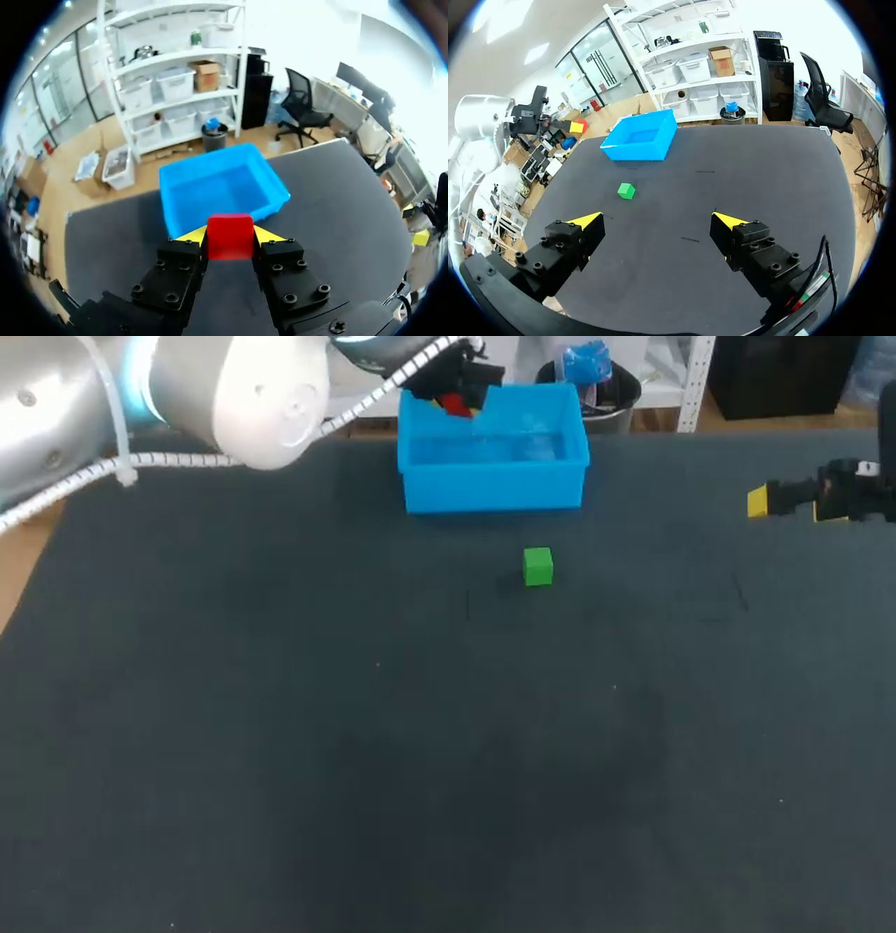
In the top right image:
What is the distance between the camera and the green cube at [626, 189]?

~356 millimetres

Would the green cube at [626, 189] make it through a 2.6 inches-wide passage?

yes

